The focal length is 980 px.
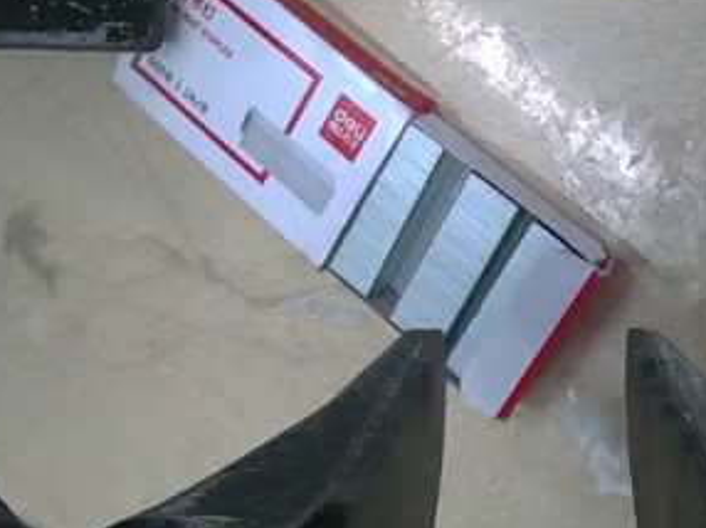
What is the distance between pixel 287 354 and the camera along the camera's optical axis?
0.732 ft

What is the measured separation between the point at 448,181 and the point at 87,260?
0.367 ft

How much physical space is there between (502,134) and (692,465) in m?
0.106

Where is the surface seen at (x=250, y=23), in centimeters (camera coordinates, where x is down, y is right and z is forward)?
(-4.9, -2.0, 20.2)

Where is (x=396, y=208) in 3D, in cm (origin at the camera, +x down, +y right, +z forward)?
(-1.1, 0.9, 18.7)

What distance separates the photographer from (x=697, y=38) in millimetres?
158

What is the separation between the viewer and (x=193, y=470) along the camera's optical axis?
0.807ft

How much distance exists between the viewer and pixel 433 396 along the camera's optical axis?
0.132m

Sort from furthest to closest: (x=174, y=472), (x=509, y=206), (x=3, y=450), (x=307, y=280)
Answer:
(x=3, y=450) > (x=174, y=472) > (x=307, y=280) > (x=509, y=206)

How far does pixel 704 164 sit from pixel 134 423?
0.158m

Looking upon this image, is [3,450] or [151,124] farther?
[3,450]

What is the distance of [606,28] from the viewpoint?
0.551 feet

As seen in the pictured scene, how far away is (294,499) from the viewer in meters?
0.086

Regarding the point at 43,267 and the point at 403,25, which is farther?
the point at 43,267

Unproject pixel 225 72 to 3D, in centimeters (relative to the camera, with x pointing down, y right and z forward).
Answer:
(-3.9, -2.5, 20.7)

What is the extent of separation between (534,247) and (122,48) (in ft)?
0.306

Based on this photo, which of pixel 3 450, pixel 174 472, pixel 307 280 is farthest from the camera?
pixel 3 450

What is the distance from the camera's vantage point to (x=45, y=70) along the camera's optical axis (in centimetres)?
25.4

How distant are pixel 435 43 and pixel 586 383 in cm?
7.2

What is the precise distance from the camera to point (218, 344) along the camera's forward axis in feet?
0.771

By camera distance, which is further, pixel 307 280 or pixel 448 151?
pixel 307 280

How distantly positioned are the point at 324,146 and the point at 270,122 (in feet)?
0.047

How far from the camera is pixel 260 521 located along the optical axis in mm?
80
